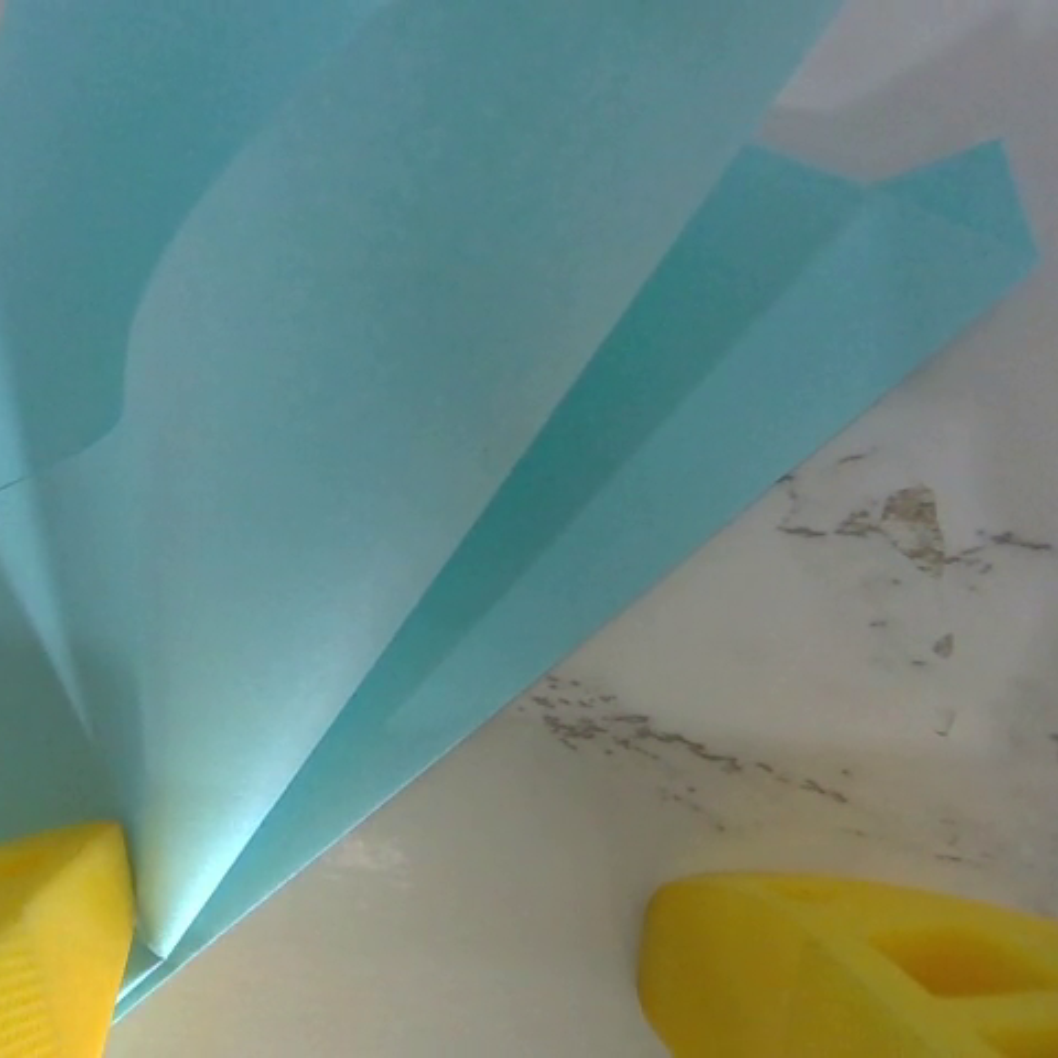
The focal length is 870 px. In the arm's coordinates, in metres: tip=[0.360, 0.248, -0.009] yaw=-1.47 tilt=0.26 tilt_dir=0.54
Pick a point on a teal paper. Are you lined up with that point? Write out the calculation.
Teal paper: pixel (245, 505)
Where the gripper would land: (415, 871)
Error right in the image ≈ -0.014 m
Error up in the image ≈ 0.041 m
Image right, in the arm's axes = (cos(yaw), sin(yaw)) = (cos(-1.47), sin(-1.47)) = (0.101, -0.995)
Image up, in the arm's axes = (-sin(yaw), cos(yaw)) = (0.995, 0.101)
Move = error right × image right + error up × image up = -0.014 × (0.101, -0.995) + 0.041 × (0.995, 0.101) = (0.039, 0.018) m
Goal = tip + move = (0.360, 0.248) + (0.039, 0.018) = (0.399, 0.266) m
Distance to move = √(0.039² + 0.018²) = 0.043 m
Lined up (within 0.02 m)? 0.043 ≥ 0.02, so no
